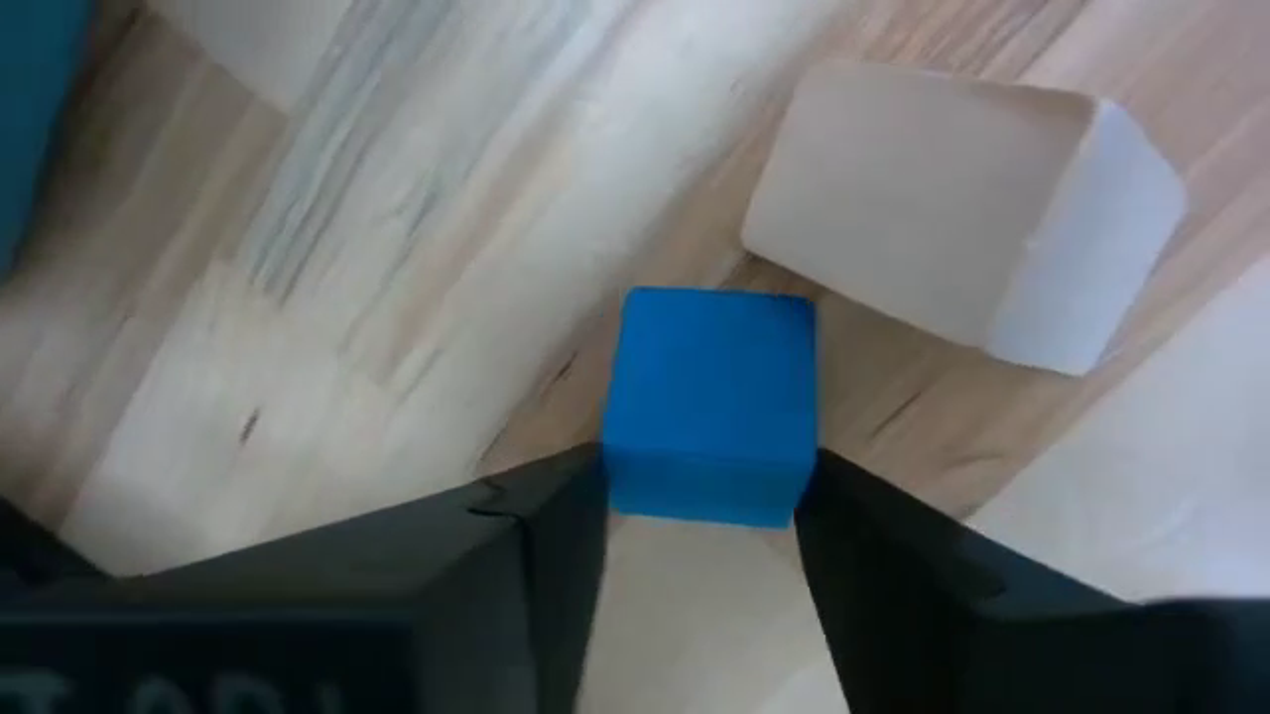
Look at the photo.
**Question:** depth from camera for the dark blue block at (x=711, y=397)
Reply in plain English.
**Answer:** About 9.9 cm.

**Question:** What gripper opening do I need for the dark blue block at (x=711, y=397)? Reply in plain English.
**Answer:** About 3.1 cm across.

